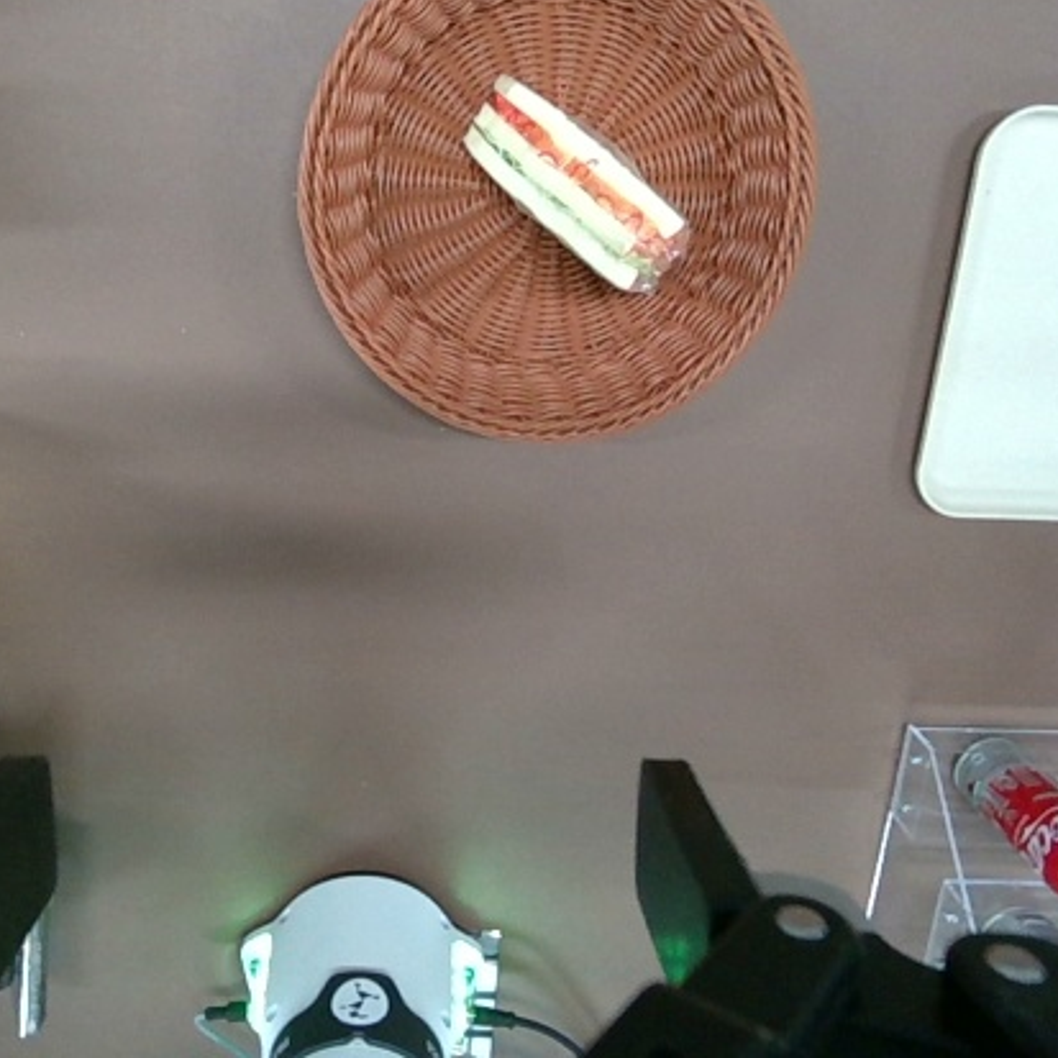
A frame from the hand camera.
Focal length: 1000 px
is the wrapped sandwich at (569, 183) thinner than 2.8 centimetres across no
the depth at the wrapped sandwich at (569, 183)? 53 centimetres from the camera.
